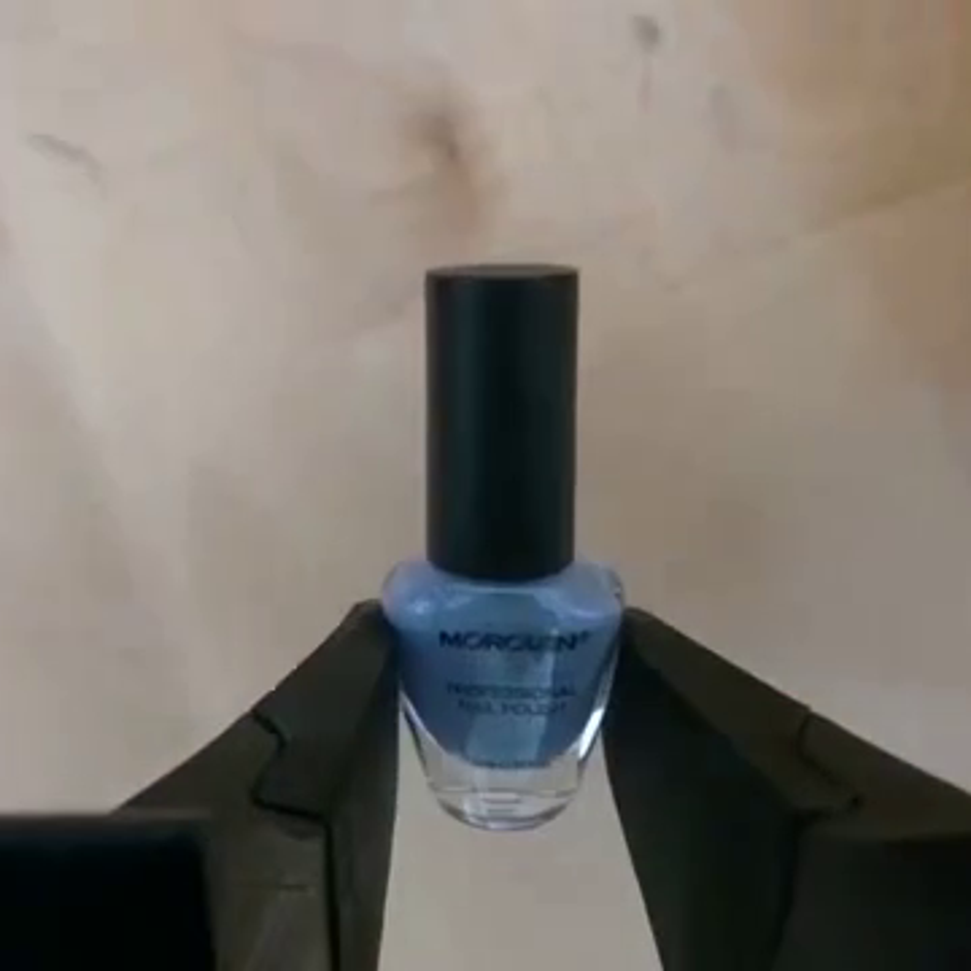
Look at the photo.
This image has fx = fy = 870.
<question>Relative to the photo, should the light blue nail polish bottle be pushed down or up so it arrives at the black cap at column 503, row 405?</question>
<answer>up</answer>
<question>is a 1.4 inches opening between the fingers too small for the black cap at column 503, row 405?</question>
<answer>no</answer>
